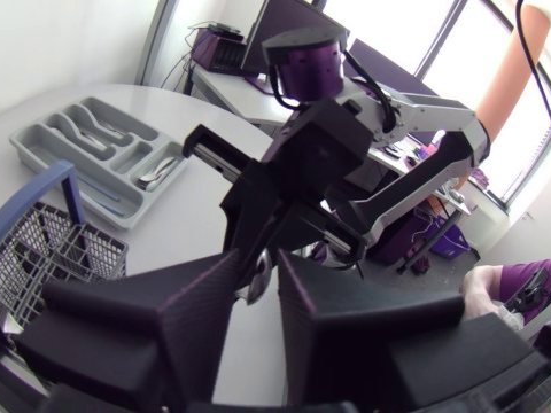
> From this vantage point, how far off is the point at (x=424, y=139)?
That's 1.74 m.
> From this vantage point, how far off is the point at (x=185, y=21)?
The point at (x=185, y=21) sits about 1.22 m away.
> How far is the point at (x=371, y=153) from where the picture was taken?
1.31 m or so.
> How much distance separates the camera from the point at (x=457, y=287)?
2.04 m, roughly.
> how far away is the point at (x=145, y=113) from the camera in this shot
Looks like 0.67 m.
